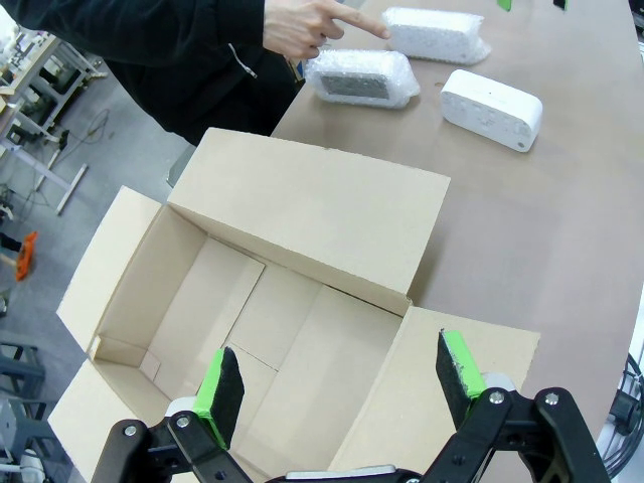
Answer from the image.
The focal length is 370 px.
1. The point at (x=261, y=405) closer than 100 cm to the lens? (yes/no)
yes
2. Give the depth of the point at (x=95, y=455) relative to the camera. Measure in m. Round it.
0.32 m
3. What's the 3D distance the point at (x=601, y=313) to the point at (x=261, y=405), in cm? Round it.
42 cm
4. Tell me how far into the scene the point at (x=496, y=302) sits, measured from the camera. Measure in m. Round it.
0.38 m
